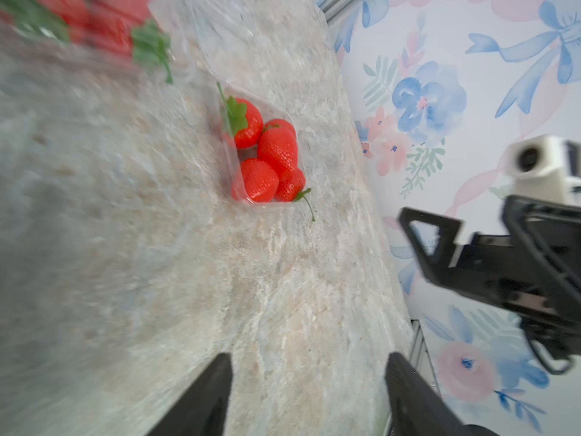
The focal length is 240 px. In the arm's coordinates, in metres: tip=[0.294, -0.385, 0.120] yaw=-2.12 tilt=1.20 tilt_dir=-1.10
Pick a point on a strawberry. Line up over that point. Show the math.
Strawberry: at (261, 181)
Going straight down, the gripper lands at: (172, 357)
Error right in the picture ≈ 0.025 m
Error up in the picture ≈ 0.121 m
Picture right, in the arm's axes = (cos(yaw), sin(yaw)) = (cos(-2.12), sin(-2.12)) = (-0.522, -0.853)
Picture up, in the arm's axes = (-sin(yaw), cos(yaw)) = (0.853, -0.522)
Move = error right × picture right + error up × picture up = 0.025 × (-0.522, -0.853) + 0.121 × (0.853, -0.522) = (0.090, -0.084) m
Target = tip + move = (0.294, -0.385) + (0.090, -0.084) = (0.384, -0.469) m
Length of the move = √(0.090² + (-0.084)²) = 0.123 m
Lined up to begin with (within 0.02 m)? 0.123 ≥ 0.02, so no
